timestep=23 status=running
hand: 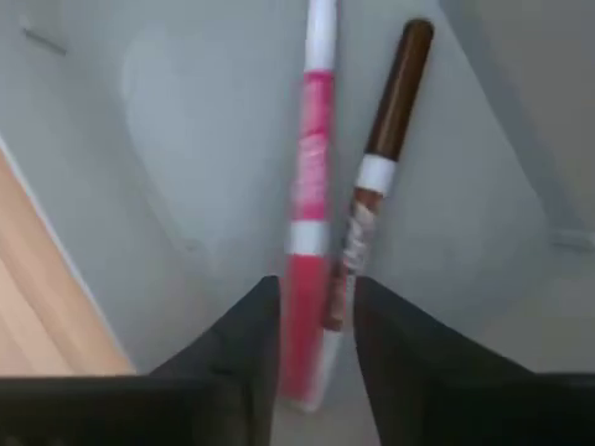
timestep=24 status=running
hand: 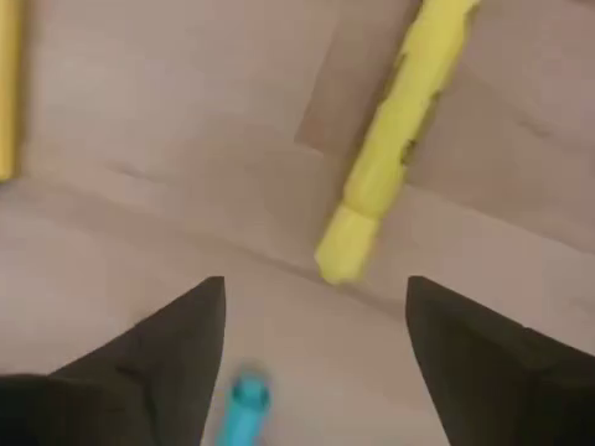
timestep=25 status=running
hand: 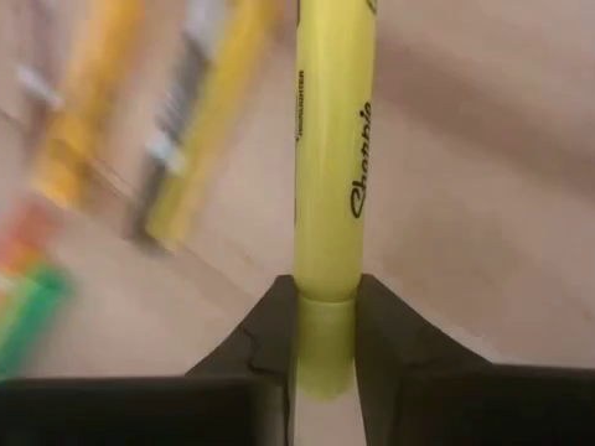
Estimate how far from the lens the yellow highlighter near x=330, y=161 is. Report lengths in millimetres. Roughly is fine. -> 86
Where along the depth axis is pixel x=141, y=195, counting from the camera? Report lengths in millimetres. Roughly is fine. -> 222
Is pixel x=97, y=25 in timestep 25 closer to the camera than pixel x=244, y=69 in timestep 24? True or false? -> False
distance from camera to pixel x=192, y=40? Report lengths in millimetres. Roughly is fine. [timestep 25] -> 213
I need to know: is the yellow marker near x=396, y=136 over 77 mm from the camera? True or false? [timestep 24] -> True
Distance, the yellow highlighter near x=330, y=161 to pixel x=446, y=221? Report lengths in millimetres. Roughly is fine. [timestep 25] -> 118
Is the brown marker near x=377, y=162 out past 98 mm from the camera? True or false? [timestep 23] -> True
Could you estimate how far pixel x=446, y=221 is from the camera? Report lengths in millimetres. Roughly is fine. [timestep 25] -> 186
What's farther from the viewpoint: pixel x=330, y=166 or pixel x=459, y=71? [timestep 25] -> pixel x=459, y=71
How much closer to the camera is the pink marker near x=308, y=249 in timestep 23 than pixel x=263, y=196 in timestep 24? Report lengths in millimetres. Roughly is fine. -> 26
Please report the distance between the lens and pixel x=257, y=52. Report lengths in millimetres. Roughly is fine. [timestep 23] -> 139
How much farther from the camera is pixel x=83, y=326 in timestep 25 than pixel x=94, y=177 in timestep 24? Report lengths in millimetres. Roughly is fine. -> 82
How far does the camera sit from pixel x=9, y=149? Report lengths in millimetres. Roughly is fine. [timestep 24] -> 143
